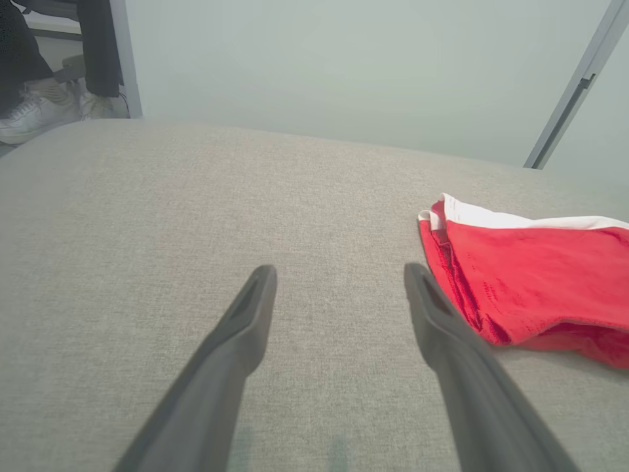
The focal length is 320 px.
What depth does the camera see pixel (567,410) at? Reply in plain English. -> Along the camera's viewing axis, pixel (567,410) is 18.6 centimeters out.
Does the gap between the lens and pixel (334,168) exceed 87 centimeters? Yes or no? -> No.
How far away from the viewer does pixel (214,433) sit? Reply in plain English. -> Pixel (214,433) sits 6.3 centimeters from the camera.
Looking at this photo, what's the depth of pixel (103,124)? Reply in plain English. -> The camera sees pixel (103,124) at a depth of 39.7 centimeters.
